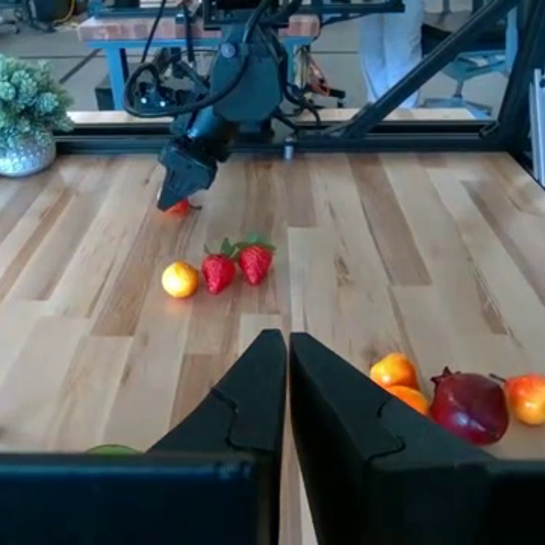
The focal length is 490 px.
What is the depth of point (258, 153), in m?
0.706
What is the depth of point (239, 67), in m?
0.404
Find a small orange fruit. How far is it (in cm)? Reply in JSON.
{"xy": [392, 371], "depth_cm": 34.0}
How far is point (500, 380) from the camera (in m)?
0.361
